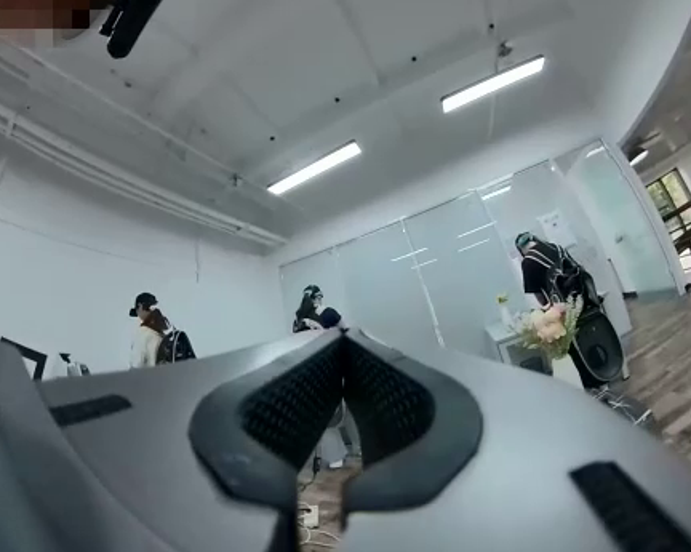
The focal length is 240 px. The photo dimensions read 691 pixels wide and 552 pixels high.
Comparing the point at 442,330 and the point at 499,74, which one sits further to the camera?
the point at 442,330

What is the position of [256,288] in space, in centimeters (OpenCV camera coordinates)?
(-141.9, 23.8, 382.0)

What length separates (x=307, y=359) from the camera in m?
0.094

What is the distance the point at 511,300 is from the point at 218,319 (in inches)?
144.24

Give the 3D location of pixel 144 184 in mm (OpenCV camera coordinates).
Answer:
(-2025, -793, 1878)

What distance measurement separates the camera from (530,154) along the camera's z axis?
96.85 inches

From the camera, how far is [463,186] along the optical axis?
289.5 centimetres

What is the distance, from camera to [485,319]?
8.794 feet

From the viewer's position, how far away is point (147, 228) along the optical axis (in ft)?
8.317

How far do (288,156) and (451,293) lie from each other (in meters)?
2.918

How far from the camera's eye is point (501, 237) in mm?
2644

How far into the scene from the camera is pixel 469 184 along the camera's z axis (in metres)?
2.852

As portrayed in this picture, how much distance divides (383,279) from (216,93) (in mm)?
3185

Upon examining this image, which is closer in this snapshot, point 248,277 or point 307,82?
point 307,82

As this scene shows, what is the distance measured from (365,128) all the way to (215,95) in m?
1.998

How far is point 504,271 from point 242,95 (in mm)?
3792

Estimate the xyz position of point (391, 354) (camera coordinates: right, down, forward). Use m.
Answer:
(0.017, 0.030, 0.093)

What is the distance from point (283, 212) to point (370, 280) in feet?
7.047

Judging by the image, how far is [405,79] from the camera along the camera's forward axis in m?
2.177

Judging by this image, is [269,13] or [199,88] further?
[199,88]

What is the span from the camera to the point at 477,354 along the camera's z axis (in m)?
2.687

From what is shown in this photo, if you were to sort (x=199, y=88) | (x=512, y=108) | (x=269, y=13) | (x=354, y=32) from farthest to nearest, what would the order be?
(x=512, y=108) → (x=199, y=88) → (x=354, y=32) → (x=269, y=13)

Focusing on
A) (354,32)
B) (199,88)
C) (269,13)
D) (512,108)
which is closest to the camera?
(269,13)
